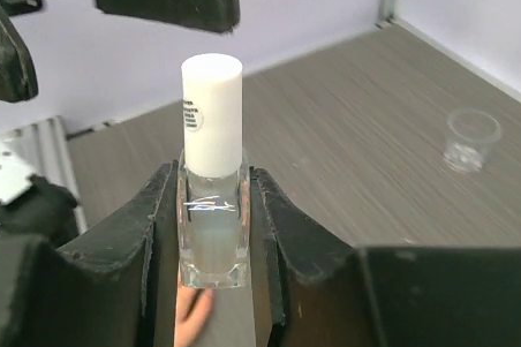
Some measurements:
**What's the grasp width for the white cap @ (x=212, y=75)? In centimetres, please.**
approximately 1.5 centimeters

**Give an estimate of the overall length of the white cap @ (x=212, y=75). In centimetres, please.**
approximately 3.3 centimeters

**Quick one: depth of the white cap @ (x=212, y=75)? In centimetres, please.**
approximately 11.1 centimeters

